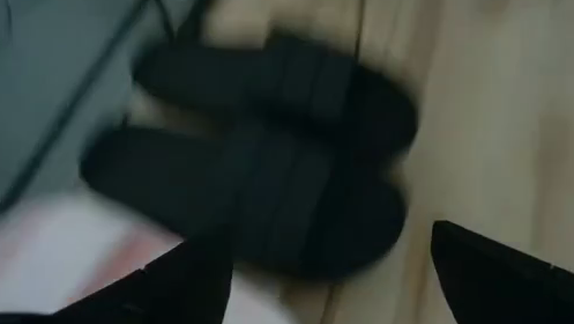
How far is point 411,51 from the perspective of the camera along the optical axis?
15.51 inches

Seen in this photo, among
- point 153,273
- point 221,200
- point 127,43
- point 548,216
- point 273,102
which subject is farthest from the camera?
point 127,43

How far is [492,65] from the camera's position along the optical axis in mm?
372

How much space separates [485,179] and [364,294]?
5.77 inches

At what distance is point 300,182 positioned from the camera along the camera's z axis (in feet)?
0.78

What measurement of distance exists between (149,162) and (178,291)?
237mm

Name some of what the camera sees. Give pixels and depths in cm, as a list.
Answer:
- black slides (274, 148): 24.3 cm

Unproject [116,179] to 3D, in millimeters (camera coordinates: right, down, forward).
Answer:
(-129, 14, 286)

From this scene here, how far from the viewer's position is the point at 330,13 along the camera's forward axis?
1.428 feet

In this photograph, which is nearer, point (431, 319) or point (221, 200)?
point (221, 200)

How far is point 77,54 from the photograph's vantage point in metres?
1.73

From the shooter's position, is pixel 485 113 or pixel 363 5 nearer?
pixel 485 113

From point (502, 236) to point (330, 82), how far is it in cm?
19.0

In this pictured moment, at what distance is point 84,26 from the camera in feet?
5.98

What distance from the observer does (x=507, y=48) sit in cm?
37.8

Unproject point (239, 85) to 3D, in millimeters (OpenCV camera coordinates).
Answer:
(-39, -64, 317)

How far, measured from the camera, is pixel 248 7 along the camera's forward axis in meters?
0.46

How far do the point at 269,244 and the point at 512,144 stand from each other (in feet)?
0.80
